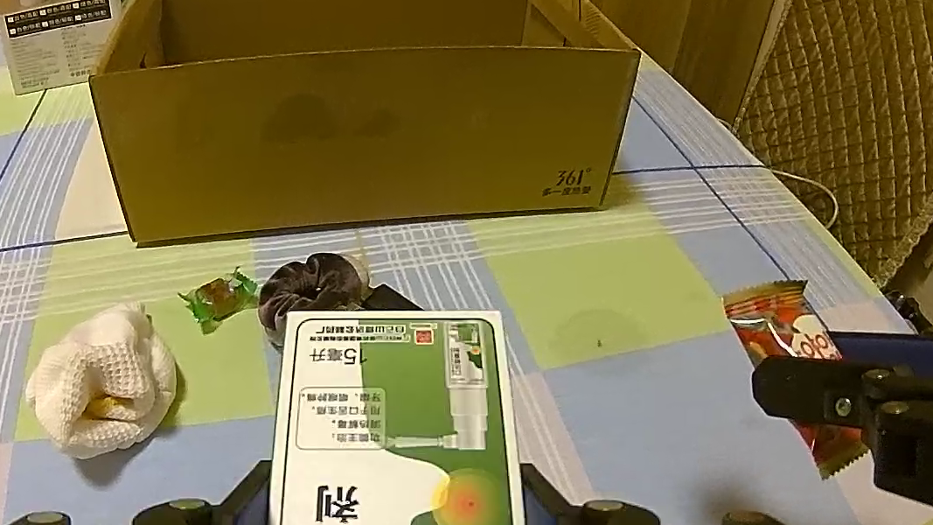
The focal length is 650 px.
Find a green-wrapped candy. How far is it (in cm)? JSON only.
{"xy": [218, 298], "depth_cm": 37.3}
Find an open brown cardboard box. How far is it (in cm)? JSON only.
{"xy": [363, 147], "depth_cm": 39.4}
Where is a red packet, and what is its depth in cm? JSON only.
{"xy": [780, 345], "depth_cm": 18.4}
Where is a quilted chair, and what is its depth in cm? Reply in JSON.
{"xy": [879, 104], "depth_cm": 71.7}
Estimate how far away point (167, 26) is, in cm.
50.3
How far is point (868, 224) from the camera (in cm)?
77.0
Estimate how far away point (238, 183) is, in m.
0.40
